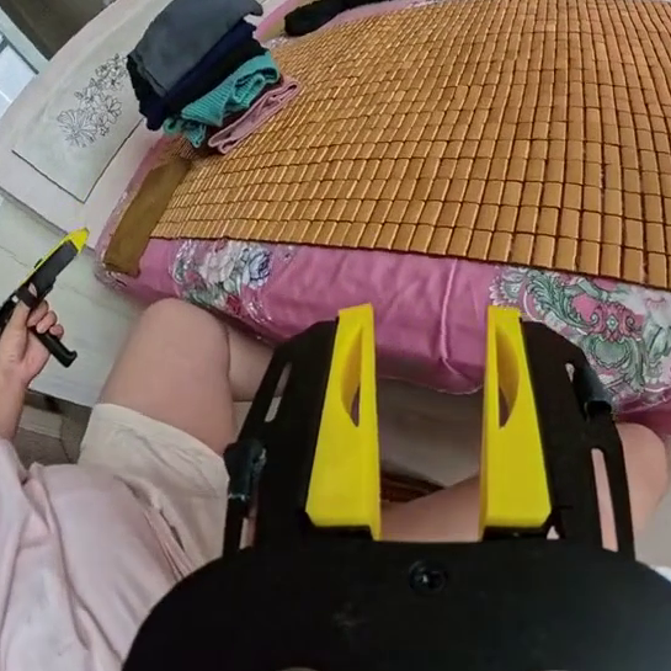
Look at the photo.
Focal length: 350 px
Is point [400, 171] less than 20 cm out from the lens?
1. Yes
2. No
2
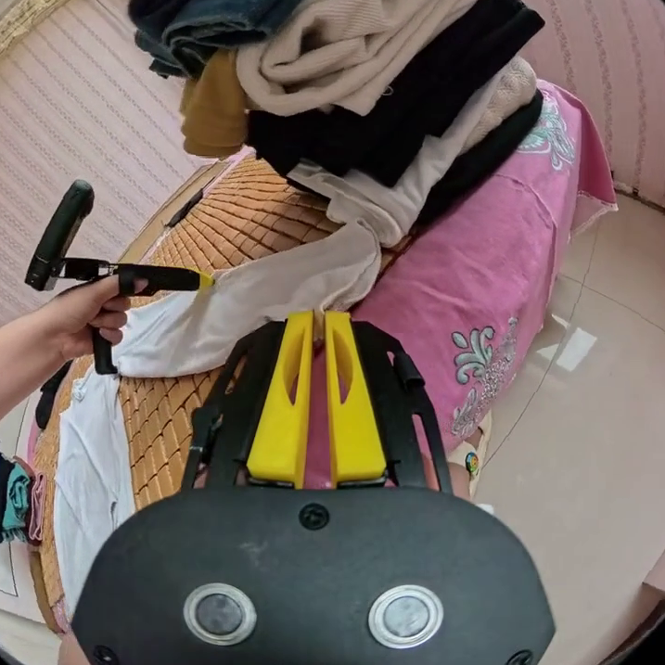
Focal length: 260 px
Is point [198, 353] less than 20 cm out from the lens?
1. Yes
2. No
2
